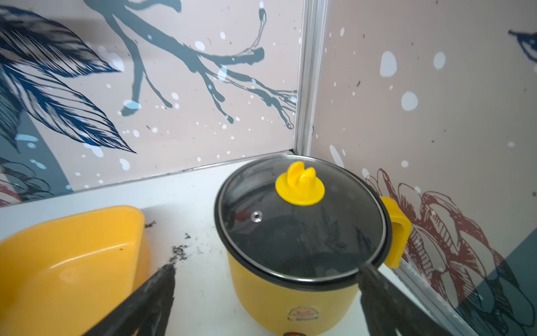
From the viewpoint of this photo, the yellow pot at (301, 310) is sixteen centimetres away.
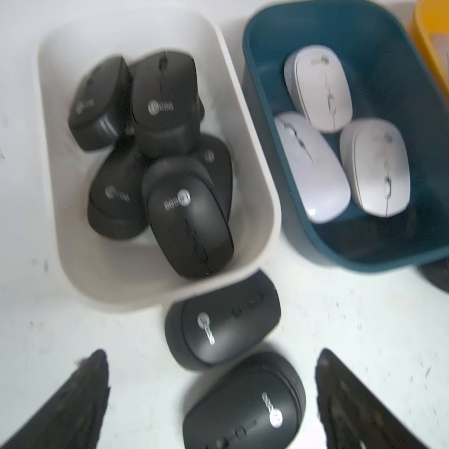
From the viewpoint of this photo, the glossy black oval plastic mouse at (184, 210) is twenty centimetres away.
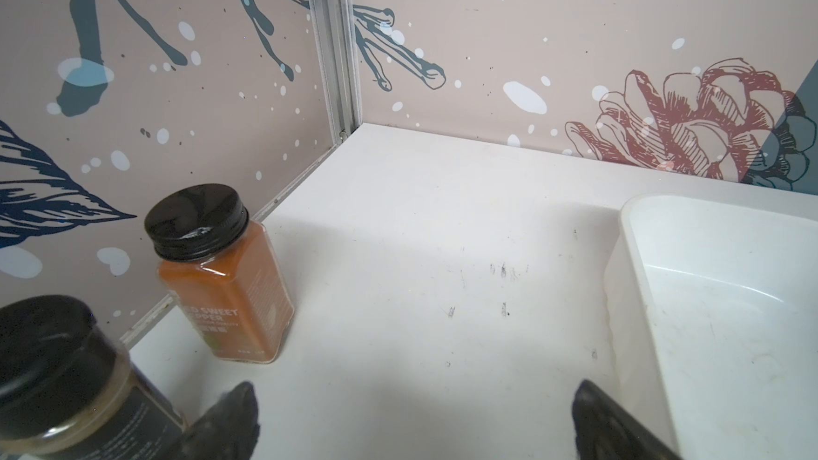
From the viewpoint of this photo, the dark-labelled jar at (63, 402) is eleven centimetres away.
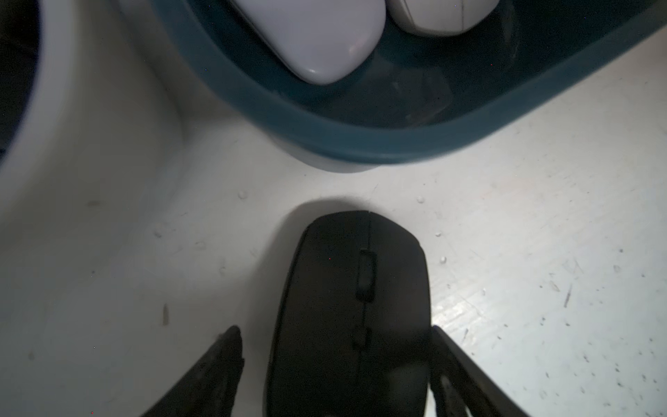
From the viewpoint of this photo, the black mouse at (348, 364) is eight centimetres away.
